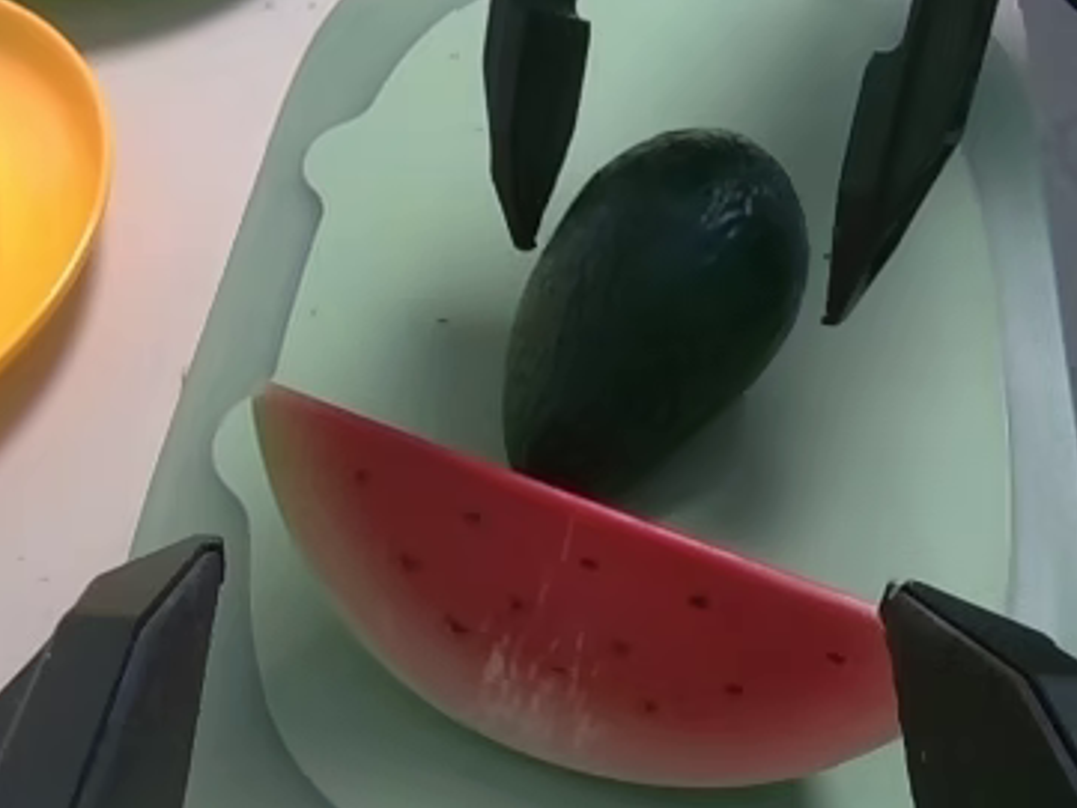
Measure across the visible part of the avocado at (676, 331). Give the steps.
Real span ≈ 5.3 cm
Endpoints: (543, 251), (753, 377)
Span in the image = √((753 - 543)² + (377 - 251)²) = 245 px
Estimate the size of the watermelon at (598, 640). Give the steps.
Real span ≈ 11.0 cm
Endpoints: (288, 526), (878, 744)
Span in the image = √((878 - 288)² + (744 - 526)²) = 629 px
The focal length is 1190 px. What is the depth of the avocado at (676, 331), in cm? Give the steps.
Depth = focal length × real span / span in the image = 1190 × 5.3 / 245 = 25.7 cm
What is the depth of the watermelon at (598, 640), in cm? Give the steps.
Depth = focal length × real span / span in the image = 1190 × 11.0 / 629 = 20.8 cm
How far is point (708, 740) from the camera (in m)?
0.210
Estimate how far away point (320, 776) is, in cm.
23.9
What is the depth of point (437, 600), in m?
0.213
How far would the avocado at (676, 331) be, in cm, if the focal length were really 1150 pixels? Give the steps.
Depth = focal length × real span / span in the image = 1150 × 5.3 / 245 = 24.9 cm
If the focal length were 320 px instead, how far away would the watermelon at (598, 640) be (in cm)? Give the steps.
Depth = focal length × real span / span in the image = 320 × 11.0 / 629 = 5.6 cm
